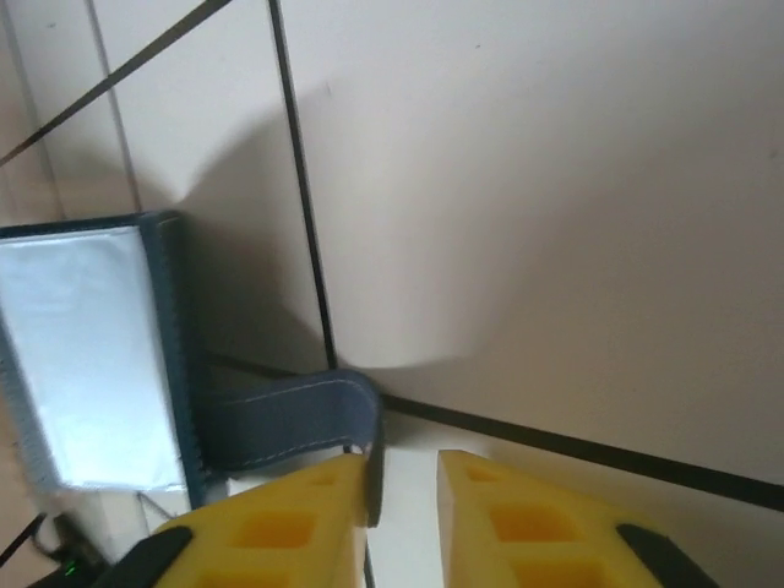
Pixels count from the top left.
**Robot, how far are your fingertips from the greyish inner pocket seen at (86, 355)? (in mm) Just the number.**
124

